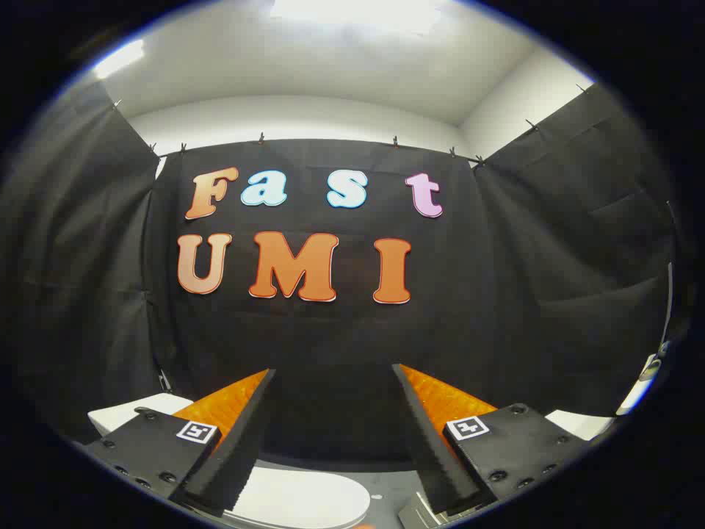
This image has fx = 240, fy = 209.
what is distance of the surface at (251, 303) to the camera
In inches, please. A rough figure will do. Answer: The depth is 40in.
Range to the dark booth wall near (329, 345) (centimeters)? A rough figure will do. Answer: Depth: 99cm.
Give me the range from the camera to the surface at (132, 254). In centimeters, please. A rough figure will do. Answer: It's about 92cm away.
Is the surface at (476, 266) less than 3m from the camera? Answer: Yes
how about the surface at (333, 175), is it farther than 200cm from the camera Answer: No
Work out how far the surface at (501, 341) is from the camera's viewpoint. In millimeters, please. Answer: Roughly 973mm.
